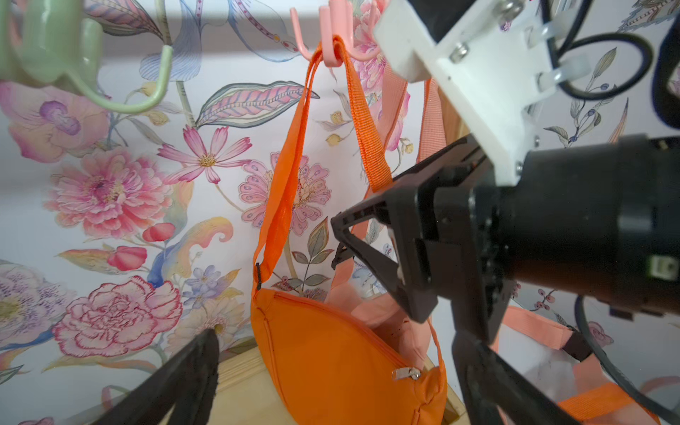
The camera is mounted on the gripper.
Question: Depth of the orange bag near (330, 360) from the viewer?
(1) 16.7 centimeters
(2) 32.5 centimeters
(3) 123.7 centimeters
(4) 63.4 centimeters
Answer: (2) 32.5 centimeters

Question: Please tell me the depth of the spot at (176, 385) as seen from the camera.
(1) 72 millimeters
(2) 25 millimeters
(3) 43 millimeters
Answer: (1) 72 millimeters

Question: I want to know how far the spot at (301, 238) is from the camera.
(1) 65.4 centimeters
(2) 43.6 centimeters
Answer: (2) 43.6 centimeters

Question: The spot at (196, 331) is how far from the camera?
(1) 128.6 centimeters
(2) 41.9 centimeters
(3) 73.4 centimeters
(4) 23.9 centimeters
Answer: (2) 41.9 centimeters

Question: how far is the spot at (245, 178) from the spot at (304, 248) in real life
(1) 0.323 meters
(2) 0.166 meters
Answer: (2) 0.166 meters

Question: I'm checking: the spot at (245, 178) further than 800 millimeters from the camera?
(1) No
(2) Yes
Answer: (1) No

